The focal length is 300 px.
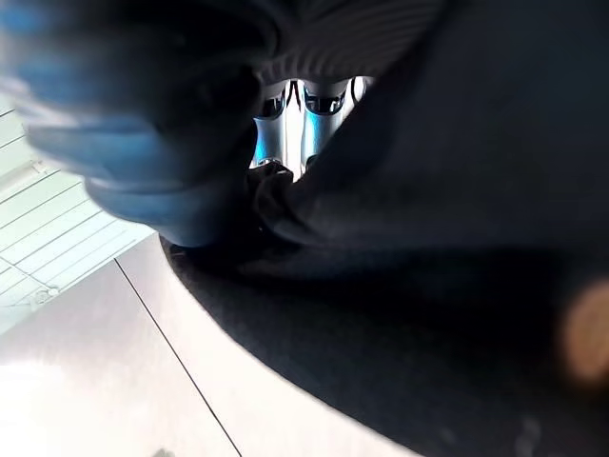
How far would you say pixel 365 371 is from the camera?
0.219 feet

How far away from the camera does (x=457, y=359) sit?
0.061 metres

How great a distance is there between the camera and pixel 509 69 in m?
0.063

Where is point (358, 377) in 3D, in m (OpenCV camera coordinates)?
(0.015, 0.031, 0.068)

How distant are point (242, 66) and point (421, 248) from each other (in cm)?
5.6

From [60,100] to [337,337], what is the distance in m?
0.080

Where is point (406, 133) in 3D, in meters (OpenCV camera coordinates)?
(0.031, -0.029, 0.081)

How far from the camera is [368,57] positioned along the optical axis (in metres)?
0.082

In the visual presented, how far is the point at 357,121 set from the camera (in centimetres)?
8.6

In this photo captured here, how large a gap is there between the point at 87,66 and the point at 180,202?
0.033 meters

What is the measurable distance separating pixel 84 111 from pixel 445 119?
0.284 feet

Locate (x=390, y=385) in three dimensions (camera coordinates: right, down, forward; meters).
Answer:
(0.022, 0.032, 0.066)

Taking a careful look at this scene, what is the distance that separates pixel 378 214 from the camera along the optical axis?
80 millimetres

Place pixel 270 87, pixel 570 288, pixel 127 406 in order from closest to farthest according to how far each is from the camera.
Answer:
pixel 570 288 → pixel 270 87 → pixel 127 406

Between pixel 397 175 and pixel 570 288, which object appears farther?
pixel 397 175

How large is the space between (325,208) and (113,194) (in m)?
0.055

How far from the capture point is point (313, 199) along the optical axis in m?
0.078

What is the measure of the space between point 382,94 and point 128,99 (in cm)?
6.1

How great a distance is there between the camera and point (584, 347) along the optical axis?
0.052 metres

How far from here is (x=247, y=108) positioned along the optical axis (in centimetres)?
6.6

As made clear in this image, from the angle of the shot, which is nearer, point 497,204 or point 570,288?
point 570,288

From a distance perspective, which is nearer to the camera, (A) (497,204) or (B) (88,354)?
(A) (497,204)

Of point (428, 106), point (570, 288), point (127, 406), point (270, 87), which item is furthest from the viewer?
point (127, 406)
